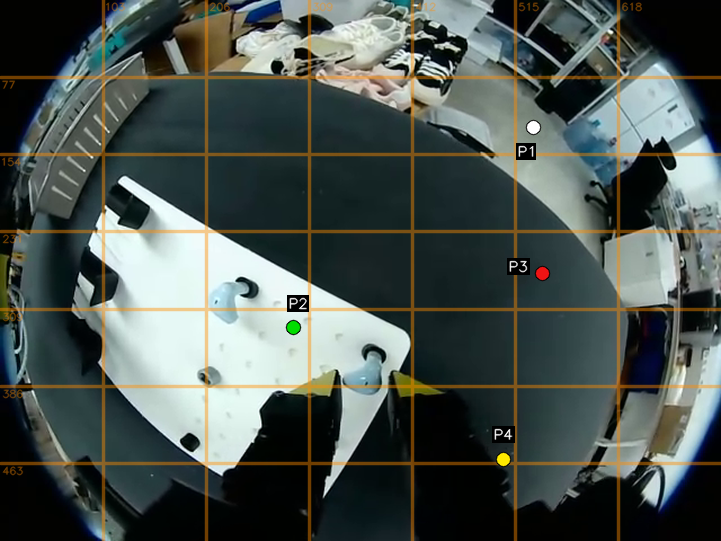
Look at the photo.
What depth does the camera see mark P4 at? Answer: 5.6 inches
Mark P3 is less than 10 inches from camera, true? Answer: yes
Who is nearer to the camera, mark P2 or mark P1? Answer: mark P2
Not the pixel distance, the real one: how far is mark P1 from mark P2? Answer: 89.7 inches
